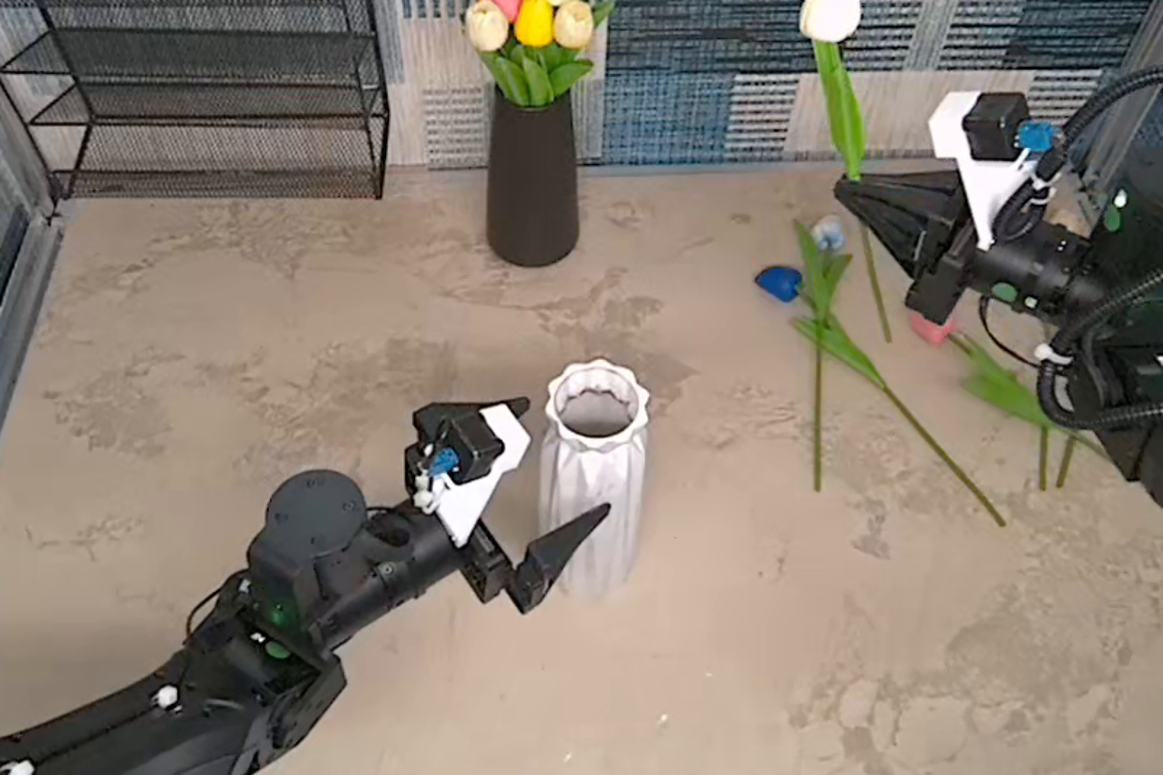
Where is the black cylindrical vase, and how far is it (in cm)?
(533, 156), 108.0 cm
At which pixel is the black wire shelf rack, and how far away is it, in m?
(260, 70), 1.172 m
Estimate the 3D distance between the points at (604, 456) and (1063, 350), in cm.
29.9
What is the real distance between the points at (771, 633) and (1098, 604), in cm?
27.7
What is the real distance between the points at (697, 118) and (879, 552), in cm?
52.0
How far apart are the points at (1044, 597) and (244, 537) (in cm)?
67.9
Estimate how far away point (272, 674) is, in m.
0.630
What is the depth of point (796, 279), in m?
1.116
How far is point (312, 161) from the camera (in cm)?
126.2
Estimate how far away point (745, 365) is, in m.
1.064
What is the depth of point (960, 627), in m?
0.906
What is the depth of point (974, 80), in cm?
120.4
